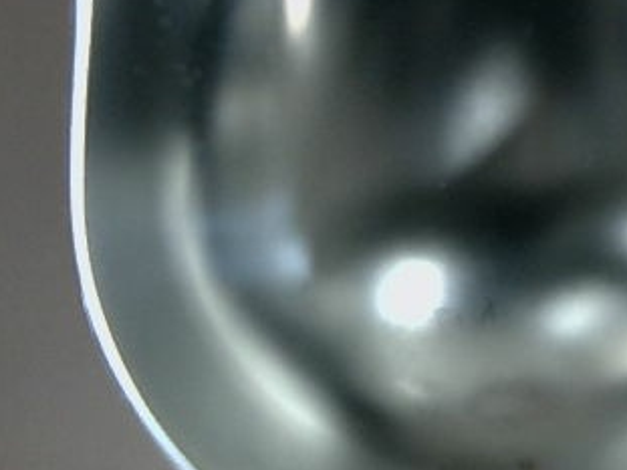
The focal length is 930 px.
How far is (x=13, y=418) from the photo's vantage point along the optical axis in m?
0.423

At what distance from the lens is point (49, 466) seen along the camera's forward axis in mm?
438

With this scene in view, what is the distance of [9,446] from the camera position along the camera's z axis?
0.430 meters

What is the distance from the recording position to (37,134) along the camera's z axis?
358 millimetres

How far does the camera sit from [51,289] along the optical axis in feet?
1.287

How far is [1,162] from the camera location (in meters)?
0.363

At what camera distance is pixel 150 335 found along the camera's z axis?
0.167 metres

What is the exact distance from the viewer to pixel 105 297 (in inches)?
6.54
